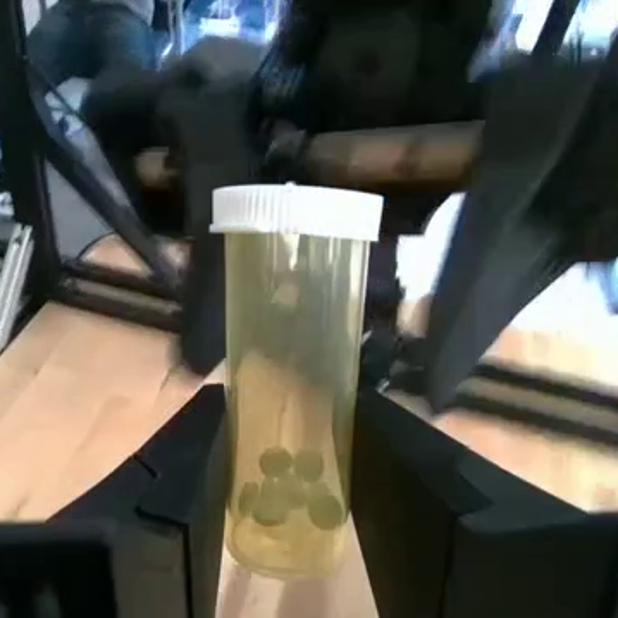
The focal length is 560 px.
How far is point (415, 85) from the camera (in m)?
0.15
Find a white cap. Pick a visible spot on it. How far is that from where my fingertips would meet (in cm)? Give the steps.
Where the fingertips would meet: pixel (288, 405), depth: about 10.9 cm
White cap: pixel (321, 212), depth: about 8.6 cm
Forward = object depth - fingertip depth = 8.6 - 10.9 = -2.3 cm
Right of the fingertips: about 0.3 cm
Down from the fingertips: about -3.3 cm
Distance = sqrt(forward^2 + right^2 + down^2) = sqrt((-2.3)^2 + 0.3^2 + (-3.3)^2) = 4.0 cm
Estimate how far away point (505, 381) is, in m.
0.63
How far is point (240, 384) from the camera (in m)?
0.09
